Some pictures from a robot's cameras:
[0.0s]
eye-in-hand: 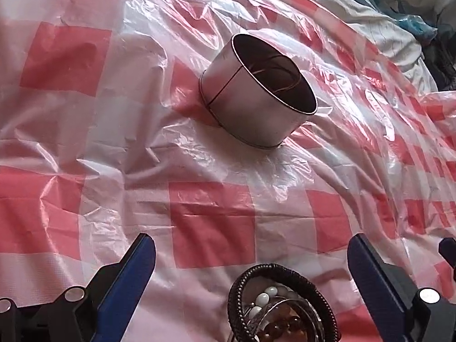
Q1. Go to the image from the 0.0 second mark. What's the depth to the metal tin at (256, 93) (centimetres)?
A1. 20.5

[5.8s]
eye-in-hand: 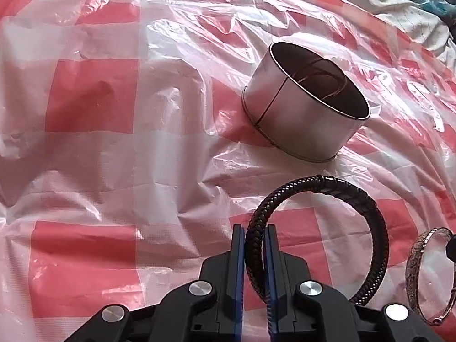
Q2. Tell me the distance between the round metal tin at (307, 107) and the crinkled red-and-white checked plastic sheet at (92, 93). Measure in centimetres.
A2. 13.9

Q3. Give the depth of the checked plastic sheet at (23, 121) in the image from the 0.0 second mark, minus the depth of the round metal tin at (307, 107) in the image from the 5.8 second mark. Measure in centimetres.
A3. -5.8

